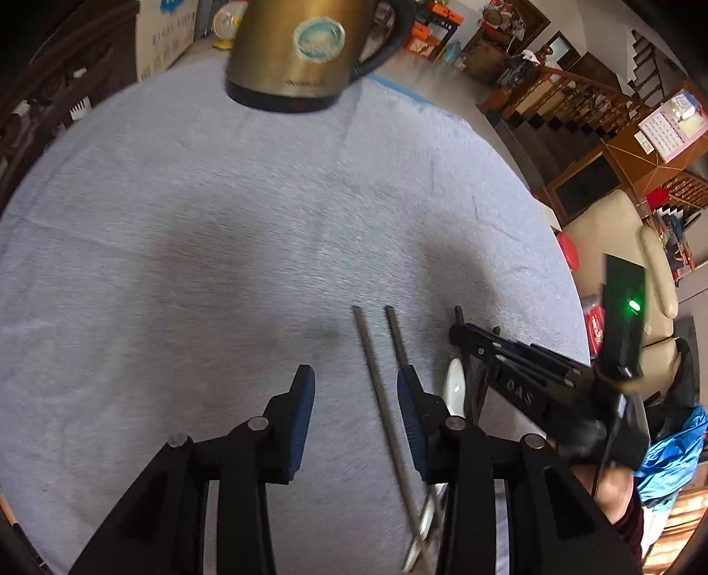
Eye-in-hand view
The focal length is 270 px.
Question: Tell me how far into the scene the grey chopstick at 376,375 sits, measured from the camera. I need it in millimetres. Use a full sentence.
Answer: From the lens, the grey chopstick at 376,375 is about 191 millimetres away.

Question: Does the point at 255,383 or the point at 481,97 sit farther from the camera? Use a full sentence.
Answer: When the point at 255,383 and the point at 481,97 are compared by camera distance, the farther is the point at 481,97.

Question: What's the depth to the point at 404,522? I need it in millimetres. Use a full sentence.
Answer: In this image, the depth of the point at 404,522 is roughly 159 millimetres.

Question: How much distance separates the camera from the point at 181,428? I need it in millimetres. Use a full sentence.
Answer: The point at 181,428 sits 132 millimetres from the camera.

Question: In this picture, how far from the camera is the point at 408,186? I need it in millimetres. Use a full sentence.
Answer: The distance from the camera to the point at 408,186 is 269 millimetres.

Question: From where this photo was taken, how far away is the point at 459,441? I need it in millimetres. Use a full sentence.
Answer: The estimated depth of the point at 459,441 from the camera is 66 millimetres.

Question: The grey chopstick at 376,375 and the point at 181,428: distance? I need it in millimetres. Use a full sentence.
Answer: As the crow flies, the grey chopstick at 376,375 to the point at 181,428 is 140 millimetres.

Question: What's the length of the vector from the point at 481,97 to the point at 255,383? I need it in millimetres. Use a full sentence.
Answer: The distance from the point at 481,97 to the point at 255,383 is 3966 millimetres.

